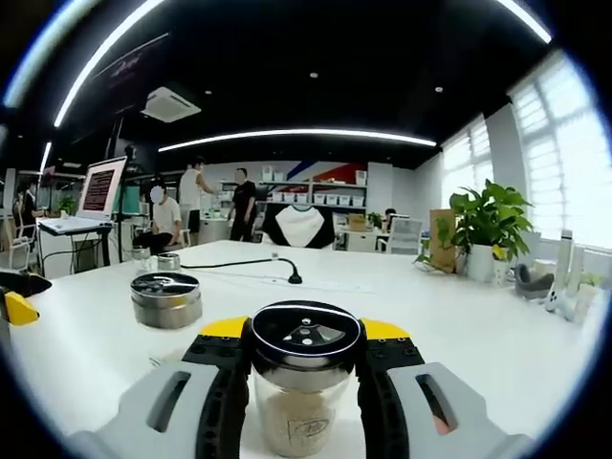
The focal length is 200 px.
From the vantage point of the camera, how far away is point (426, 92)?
195.3 centimetres

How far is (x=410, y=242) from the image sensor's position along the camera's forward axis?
90.19 inches

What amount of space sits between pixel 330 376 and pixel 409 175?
548.2cm

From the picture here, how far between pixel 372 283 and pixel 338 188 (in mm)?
4563

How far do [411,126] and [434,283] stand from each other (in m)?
3.662

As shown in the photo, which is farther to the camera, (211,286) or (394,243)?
(394,243)

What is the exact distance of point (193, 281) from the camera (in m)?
0.128

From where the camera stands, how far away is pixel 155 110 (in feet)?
6.794

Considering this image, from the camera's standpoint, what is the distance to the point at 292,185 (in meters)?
5.112

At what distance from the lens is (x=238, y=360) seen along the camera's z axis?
6.2cm

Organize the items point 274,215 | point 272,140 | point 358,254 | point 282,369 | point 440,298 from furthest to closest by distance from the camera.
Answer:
point 272,140 → point 274,215 → point 358,254 → point 440,298 → point 282,369

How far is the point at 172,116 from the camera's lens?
2.411 m

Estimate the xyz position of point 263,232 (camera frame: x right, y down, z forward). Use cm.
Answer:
(-25.8, 2.1, 126.4)

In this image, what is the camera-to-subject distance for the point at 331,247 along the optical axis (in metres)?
1.269

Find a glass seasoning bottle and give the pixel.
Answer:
[304, 382]

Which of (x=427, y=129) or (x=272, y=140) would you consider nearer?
(x=427, y=129)

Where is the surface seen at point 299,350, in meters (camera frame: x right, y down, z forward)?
(-0.002, 0.047, 0.069)

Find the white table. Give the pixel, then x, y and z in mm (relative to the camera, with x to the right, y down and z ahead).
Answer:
(459,325), at (283, 175, 255)

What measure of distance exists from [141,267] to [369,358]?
0.438 metres
